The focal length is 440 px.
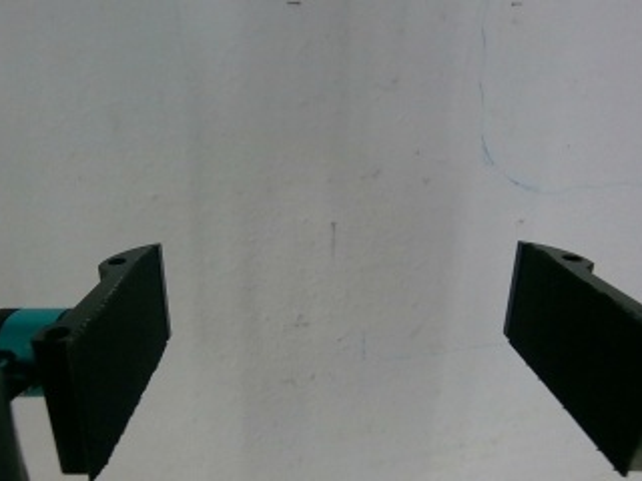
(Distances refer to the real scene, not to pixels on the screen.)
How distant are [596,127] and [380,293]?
0.119 metres

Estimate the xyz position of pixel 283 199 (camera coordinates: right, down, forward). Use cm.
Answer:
(-1.5, -1.6, 17.2)

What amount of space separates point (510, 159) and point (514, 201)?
0.019 m

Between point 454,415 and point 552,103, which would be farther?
point 454,415

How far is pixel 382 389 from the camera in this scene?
20.2 cm

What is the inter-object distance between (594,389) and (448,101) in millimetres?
129

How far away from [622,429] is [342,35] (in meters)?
0.146

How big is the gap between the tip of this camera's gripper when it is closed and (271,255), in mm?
67

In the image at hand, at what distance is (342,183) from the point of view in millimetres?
176

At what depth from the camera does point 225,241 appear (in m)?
0.171

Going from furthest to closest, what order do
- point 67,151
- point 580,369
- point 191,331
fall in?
1. point 191,331
2. point 67,151
3. point 580,369

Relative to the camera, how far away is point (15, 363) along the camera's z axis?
0.221ft

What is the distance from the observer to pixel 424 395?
208 mm

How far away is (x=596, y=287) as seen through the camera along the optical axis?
8.1 centimetres

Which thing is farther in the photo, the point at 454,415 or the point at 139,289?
the point at 454,415

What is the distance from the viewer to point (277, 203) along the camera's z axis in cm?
17.2

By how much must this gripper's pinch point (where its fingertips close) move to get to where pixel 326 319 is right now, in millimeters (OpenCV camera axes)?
(1, 28, 75)

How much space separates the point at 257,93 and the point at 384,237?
77mm

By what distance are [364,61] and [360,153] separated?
3.5 centimetres

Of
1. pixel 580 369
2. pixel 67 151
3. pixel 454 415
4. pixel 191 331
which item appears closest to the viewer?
pixel 580 369

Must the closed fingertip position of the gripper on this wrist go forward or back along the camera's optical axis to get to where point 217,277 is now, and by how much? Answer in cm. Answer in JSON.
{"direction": "forward", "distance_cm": 6.1}

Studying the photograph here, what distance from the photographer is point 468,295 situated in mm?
201

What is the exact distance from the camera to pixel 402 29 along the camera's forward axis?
6.62 inches

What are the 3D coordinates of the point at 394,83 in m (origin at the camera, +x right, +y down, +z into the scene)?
(0.028, -0.061, 0.172)

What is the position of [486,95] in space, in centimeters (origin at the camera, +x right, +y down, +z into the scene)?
(6.7, -5.9, 18.2)

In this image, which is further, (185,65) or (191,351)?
(191,351)

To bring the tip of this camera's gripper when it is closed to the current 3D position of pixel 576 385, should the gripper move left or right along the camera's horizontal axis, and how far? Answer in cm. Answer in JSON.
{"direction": "right", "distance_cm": 4.7}
